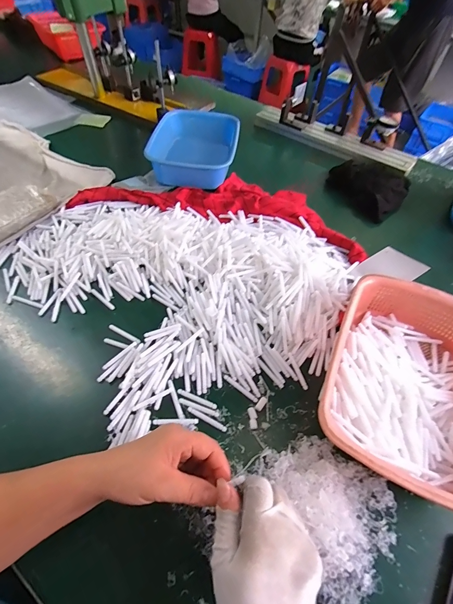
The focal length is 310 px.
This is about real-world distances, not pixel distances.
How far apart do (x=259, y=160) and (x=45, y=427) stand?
95.2 centimetres

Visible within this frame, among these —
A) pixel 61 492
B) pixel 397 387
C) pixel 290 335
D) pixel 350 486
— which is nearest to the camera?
pixel 61 492

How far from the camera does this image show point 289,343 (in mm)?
488

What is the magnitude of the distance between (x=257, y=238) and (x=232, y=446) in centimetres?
36.8

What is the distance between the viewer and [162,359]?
456 mm

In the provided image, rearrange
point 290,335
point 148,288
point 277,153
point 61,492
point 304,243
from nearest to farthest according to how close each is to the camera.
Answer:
1. point 61,492
2. point 290,335
3. point 148,288
4. point 304,243
5. point 277,153

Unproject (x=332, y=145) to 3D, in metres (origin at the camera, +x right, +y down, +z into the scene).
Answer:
(0.301, -0.445, 0.885)

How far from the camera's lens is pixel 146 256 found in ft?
1.88

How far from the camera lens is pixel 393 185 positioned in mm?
739

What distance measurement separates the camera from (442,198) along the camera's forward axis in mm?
784

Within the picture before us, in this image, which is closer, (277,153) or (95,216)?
(95,216)

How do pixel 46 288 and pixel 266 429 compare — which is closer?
pixel 266 429

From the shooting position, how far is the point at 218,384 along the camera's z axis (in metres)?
0.45

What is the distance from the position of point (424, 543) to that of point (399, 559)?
38 mm

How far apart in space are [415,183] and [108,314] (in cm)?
83.2

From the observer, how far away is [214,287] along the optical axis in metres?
0.54

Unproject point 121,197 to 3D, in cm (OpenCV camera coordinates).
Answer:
(-22.9, -22.8, 67.9)

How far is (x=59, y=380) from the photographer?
43.7 centimetres

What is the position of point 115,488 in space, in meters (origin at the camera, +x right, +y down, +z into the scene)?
(-0.100, 0.168, 0.280)

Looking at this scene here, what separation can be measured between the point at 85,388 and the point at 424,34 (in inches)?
87.77

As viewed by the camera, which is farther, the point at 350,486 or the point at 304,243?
the point at 304,243

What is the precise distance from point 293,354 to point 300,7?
2605 millimetres

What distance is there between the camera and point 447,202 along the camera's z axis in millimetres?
776
